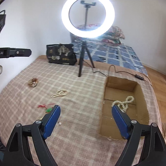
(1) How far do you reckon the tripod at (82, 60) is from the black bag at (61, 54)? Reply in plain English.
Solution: Roughly 18.6 centimetres.
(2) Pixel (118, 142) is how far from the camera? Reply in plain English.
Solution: I'd estimate 18.4 centimetres.
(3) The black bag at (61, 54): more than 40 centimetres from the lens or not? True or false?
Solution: True
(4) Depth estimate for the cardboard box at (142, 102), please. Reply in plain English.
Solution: About 24.3 centimetres from the camera.
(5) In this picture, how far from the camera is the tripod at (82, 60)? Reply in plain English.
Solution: Roughly 42.5 centimetres from the viewpoint.
